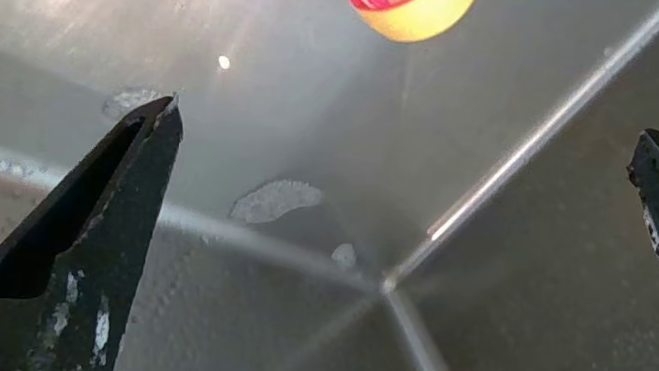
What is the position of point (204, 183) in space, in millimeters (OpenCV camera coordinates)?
(-64, -1, 320)

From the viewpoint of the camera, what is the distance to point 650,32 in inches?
14.41

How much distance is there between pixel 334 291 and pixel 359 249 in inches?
1.26

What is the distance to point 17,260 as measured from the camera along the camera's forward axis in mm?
85

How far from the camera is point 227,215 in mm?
337

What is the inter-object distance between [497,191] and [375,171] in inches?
3.72

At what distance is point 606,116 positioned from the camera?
0.370 meters

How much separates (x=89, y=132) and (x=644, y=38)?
322 mm

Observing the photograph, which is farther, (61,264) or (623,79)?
(623,79)

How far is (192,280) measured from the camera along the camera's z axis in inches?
12.13

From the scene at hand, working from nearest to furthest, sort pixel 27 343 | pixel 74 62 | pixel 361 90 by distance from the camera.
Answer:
pixel 27 343 → pixel 74 62 → pixel 361 90

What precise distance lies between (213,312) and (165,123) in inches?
7.93

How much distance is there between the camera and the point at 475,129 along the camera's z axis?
380 millimetres

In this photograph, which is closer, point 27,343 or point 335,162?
point 27,343

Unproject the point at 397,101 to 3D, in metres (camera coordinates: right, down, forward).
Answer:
(0.039, -0.047, 0.344)

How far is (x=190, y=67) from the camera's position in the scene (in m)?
0.284

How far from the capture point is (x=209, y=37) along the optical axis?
0.279m

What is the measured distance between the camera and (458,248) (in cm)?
41.6

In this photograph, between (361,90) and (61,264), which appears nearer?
(61,264)

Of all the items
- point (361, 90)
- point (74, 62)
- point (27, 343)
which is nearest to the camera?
point (27, 343)

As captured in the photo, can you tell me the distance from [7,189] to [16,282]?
0.666 feet

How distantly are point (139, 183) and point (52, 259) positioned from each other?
0.83 inches

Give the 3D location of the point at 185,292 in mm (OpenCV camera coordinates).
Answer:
(-68, 51, 299)
